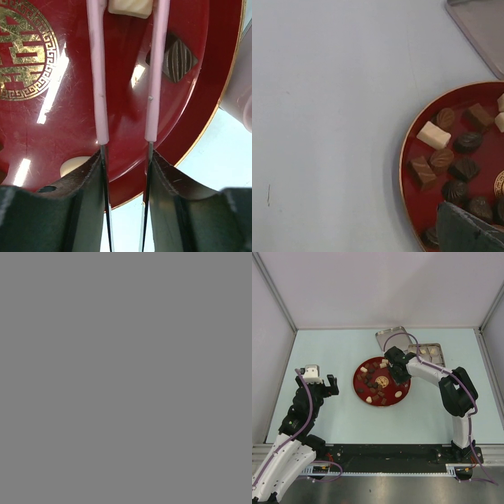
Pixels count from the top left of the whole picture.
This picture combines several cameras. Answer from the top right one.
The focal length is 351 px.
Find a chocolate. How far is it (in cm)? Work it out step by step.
Position in the image: (462, 169)
Endpoints: (455, 160), (472, 177)
Apparent size = sqrt((472 - 455)^2 + (177 - 160)^2) = 24 px
Actual size: about 2.6 cm
Distance from the camera = focal length * actual size / apparent size = 351 * 2.6 / 24 = 38.0 cm
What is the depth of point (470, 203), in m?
0.375
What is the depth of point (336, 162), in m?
0.410
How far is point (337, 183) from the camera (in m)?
0.397
